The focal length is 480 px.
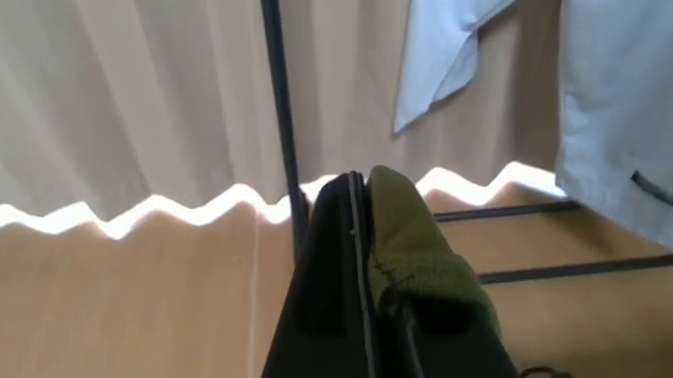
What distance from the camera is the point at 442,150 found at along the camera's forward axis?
1034 mm

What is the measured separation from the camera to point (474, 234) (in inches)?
39.10

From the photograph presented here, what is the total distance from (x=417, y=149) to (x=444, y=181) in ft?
0.464

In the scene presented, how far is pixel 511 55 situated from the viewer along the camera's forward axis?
84.4 cm

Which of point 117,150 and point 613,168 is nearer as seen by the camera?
point 613,168

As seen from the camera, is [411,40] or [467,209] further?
[467,209]

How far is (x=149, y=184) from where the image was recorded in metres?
1.072

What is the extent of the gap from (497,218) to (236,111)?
1.892 feet

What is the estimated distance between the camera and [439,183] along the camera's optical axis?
1.087 meters

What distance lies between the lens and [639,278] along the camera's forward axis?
89.7 centimetres

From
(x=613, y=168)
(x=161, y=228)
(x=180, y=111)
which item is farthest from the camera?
(x=161, y=228)

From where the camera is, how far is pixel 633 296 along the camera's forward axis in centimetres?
87.3

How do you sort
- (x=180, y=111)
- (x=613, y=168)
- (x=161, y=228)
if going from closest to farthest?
1. (x=613, y=168)
2. (x=180, y=111)
3. (x=161, y=228)

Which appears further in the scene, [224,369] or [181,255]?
[181,255]

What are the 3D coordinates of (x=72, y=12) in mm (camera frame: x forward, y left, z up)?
(798, 434, 291)

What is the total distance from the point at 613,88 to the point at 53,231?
1120 millimetres

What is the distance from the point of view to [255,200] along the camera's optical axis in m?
1.072

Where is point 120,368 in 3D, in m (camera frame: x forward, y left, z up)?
(0.832, 0.382, -0.317)

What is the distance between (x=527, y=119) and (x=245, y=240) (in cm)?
62.3

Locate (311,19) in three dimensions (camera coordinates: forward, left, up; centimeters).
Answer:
(84.8, 4.3, 29.4)

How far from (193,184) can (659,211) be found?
82.7cm

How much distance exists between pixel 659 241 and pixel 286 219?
0.676 m

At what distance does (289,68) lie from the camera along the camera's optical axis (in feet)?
2.891
